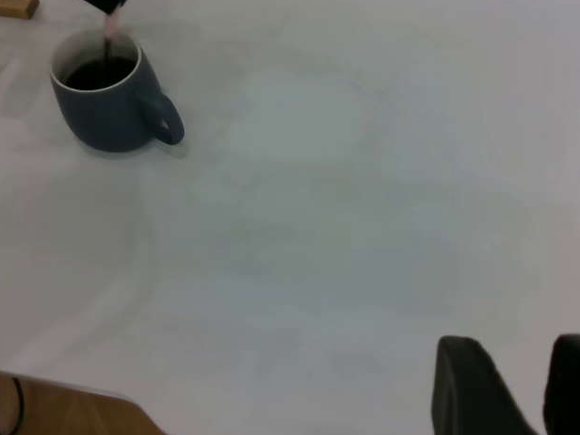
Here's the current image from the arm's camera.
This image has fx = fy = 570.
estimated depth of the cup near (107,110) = 0.527 metres
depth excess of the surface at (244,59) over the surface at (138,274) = 0.137 metres
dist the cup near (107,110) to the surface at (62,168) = 0.084 metres
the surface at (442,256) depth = 0.525 metres
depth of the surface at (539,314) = 0.498 metres
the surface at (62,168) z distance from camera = 0.565 metres
